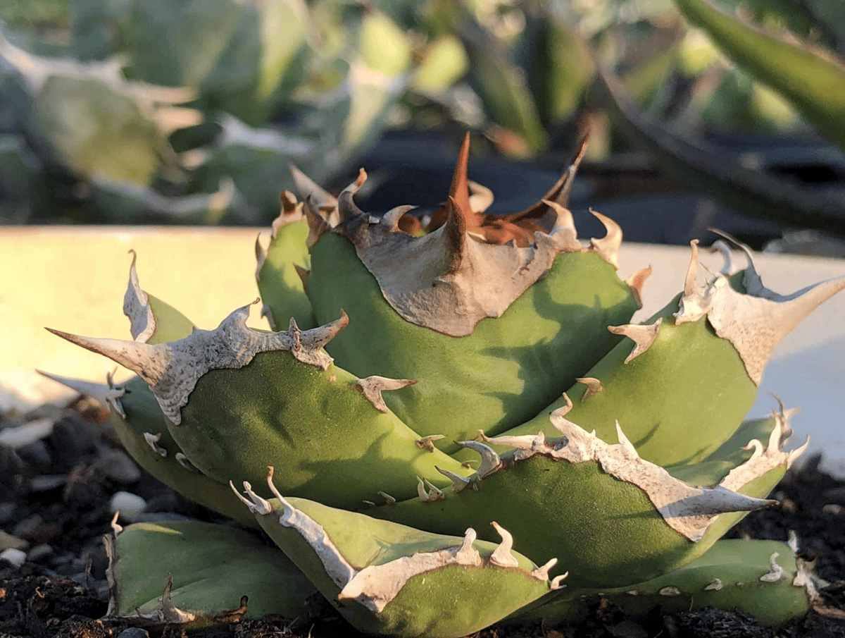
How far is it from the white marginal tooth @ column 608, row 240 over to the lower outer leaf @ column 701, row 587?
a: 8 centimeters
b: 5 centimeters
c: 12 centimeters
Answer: b
